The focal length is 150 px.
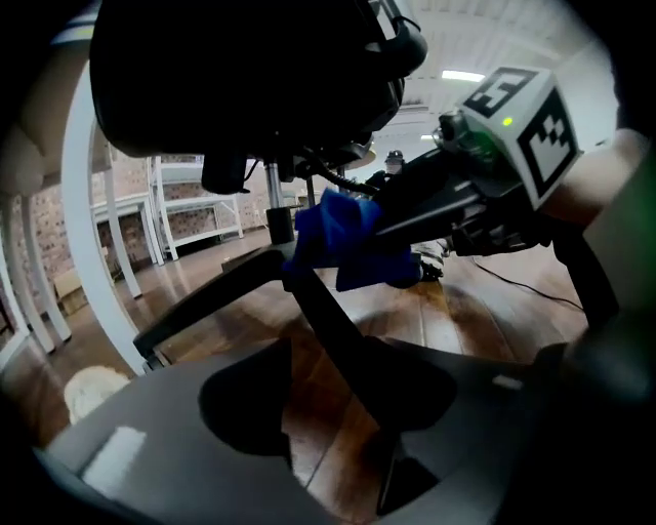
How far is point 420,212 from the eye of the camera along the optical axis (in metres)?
0.103

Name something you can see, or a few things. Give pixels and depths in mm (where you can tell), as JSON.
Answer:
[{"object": "black chair leg", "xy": [338, 328]}, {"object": "cloth", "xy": [342, 241], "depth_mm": 117}]

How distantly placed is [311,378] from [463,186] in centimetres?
28.4

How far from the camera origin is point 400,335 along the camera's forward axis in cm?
25.2

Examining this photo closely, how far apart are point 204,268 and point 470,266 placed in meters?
1.383

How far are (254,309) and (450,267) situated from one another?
0.659m

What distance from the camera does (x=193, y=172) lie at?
4.919 feet

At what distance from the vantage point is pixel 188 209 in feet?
5.792

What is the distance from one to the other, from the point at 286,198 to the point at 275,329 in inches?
146.87

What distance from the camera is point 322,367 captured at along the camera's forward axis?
0.216m

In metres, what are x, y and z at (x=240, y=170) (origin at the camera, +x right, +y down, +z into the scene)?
(-0.133, -0.139, 0.199)

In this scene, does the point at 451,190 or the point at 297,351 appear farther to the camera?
the point at 297,351

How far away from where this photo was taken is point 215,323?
1.080ft

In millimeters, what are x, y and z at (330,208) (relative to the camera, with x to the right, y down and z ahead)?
(3, -40, 115)

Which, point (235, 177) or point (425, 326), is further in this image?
point (425, 326)

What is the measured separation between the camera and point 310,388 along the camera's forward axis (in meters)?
0.184

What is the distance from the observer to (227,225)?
2.379 metres

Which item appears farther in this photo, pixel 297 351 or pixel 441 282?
pixel 441 282
